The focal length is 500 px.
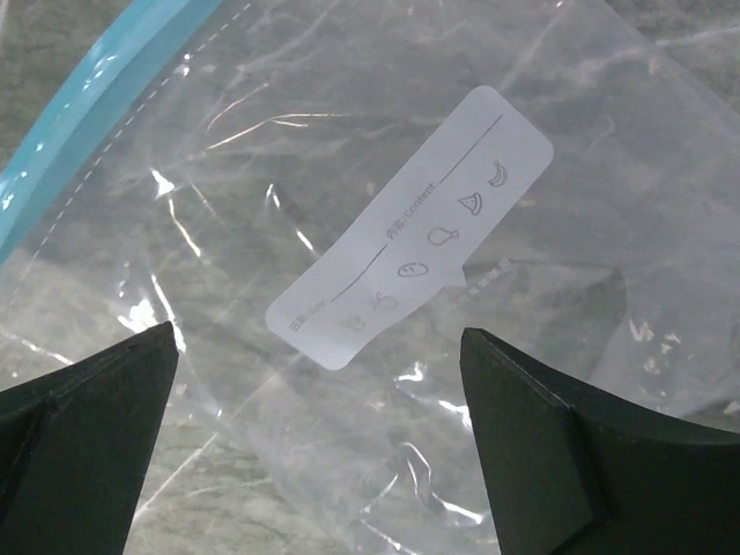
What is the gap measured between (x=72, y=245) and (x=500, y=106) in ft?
0.608

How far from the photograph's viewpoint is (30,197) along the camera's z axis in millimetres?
172

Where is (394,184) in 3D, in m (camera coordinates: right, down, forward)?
(0.009, -0.034, 0.182)

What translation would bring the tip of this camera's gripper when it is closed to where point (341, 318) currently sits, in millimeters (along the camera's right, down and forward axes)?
(5, -3, 37)

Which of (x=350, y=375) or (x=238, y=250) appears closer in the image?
(x=238, y=250)

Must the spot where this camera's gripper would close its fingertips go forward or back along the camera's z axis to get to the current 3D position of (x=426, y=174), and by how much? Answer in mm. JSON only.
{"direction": "forward", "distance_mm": 34}

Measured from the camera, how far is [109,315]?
220mm

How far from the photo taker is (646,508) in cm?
6.3

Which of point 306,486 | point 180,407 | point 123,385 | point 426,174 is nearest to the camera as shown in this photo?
point 123,385

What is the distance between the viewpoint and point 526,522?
0.101m

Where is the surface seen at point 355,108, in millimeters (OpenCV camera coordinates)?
(-7, -73, 216)

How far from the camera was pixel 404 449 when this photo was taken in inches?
10.43

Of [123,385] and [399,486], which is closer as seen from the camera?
[123,385]

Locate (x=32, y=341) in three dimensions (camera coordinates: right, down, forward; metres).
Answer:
(-0.154, 0.029, 0.218)

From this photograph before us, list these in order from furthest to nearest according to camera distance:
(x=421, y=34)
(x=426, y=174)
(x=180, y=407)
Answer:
(x=180, y=407), (x=421, y=34), (x=426, y=174)

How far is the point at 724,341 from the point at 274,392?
0.242 m

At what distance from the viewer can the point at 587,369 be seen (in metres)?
0.271

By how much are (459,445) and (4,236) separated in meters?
0.230

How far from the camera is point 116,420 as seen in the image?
10.6cm

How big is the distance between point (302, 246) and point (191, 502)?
14.6 cm

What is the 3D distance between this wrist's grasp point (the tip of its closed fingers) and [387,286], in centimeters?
3.9

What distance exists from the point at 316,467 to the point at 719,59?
27.5cm

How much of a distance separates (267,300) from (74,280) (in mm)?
86

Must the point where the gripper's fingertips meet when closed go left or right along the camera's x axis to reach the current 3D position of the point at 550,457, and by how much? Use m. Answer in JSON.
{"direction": "right", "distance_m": 0.047}

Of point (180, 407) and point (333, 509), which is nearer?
point (180, 407)

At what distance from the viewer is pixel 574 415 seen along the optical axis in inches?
3.23

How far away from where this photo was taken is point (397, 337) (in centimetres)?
24.8
